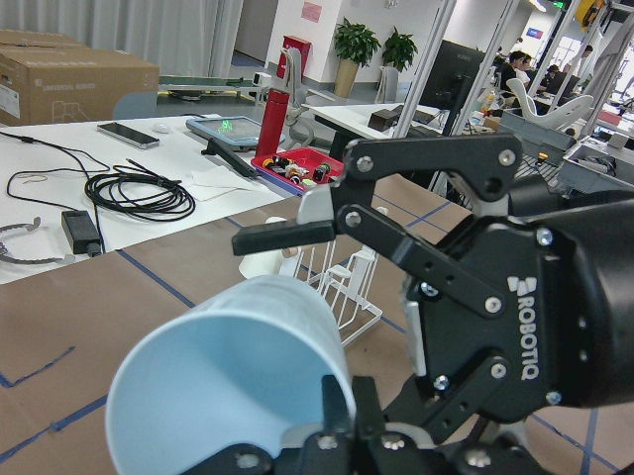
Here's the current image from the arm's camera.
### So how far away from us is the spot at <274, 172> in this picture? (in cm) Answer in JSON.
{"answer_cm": 131.8}

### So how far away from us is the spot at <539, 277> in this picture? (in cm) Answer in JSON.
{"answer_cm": 16.4}

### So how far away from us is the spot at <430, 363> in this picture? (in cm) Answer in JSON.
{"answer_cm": 17.2}

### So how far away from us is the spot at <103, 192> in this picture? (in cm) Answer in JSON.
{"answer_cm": 100.9}

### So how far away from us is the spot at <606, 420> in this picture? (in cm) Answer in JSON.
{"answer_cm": 70.8}

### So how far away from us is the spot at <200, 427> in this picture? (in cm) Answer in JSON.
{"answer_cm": 17.1}

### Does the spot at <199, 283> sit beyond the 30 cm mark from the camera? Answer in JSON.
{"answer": true}

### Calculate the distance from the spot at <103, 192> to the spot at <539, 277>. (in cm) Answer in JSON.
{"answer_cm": 101.6}

